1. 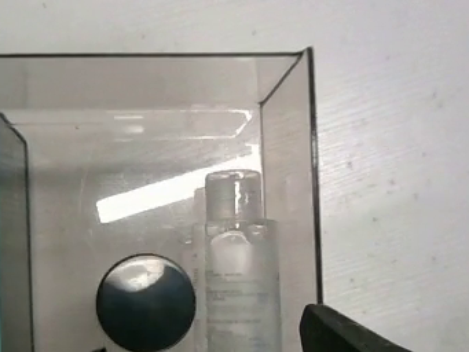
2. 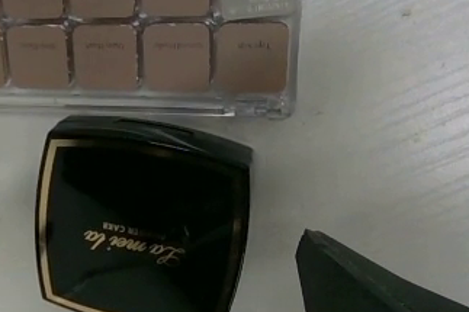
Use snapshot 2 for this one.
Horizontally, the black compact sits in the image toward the left.
